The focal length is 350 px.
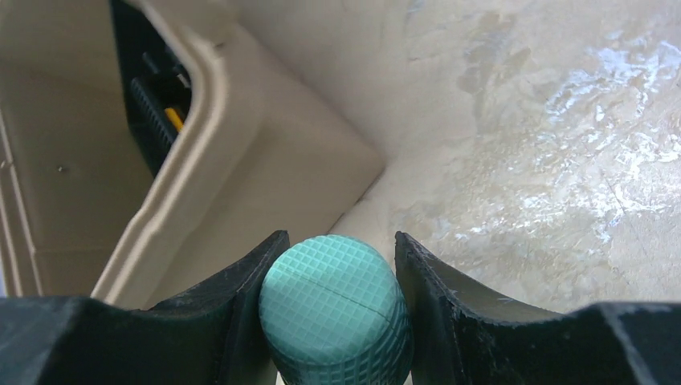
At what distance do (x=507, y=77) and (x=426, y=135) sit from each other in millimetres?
66

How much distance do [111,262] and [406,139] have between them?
205 millimetres

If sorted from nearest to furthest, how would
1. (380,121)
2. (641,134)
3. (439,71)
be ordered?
(641,134) < (439,71) < (380,121)

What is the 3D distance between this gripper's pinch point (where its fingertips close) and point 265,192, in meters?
0.073

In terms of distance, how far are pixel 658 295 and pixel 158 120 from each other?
37.0 cm

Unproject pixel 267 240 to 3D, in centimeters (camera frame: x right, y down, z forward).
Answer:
(-2.9, 1.6, 12.8)

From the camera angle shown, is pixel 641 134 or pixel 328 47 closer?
pixel 641 134

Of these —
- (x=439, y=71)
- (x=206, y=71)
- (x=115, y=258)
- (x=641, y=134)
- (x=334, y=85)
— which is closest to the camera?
(x=206, y=71)

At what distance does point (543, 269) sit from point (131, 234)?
0.740 ft

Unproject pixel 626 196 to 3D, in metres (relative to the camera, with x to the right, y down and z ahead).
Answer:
(0.157, -0.001, 0.193)

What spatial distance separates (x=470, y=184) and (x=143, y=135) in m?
0.389

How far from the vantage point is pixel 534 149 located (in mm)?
221

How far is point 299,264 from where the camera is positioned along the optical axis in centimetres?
10.0

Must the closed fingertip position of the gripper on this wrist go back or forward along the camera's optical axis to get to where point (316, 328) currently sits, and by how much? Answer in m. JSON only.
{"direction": "back", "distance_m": 0.061}

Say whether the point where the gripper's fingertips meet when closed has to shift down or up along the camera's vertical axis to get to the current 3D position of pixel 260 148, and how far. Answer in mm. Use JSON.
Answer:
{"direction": "up", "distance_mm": 50}

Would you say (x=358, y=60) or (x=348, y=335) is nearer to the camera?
(x=348, y=335)

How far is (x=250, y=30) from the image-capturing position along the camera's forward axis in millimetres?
384

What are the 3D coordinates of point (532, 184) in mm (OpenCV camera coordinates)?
(118, -9, 220)

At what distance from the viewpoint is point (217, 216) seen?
18.7 cm

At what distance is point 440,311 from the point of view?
8.1 centimetres

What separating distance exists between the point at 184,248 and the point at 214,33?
0.359ft

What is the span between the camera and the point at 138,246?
0.491 feet

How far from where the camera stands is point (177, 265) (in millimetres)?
187

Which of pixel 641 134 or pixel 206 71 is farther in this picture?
pixel 641 134

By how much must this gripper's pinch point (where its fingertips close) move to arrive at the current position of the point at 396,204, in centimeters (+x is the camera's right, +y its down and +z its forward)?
(4.0, -2.0, 12.4)

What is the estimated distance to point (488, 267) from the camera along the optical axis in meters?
0.232

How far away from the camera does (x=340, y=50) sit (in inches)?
12.33
